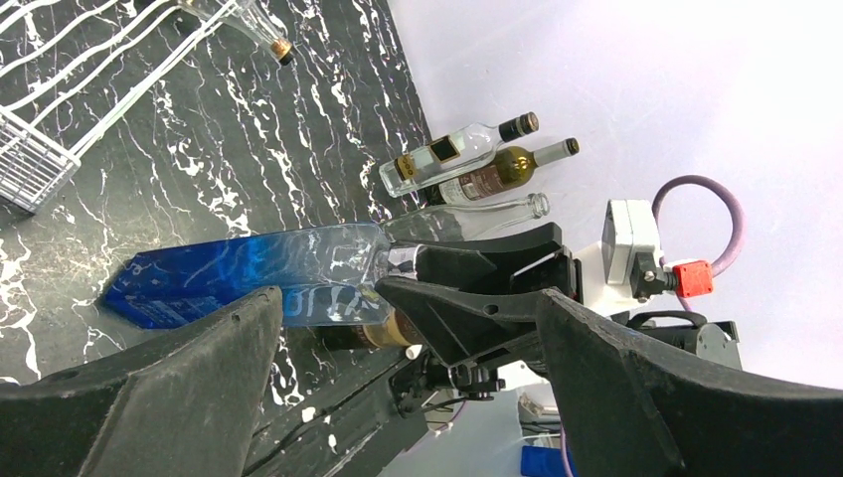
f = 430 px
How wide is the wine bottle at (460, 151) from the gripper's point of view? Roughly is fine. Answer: Roughly 65 millimetres.
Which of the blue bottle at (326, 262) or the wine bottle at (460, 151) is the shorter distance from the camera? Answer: The blue bottle.
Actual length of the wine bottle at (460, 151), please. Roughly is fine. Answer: Roughly 278 millimetres.
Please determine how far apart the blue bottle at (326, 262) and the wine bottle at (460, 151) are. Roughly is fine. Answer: Roughly 400 millimetres.
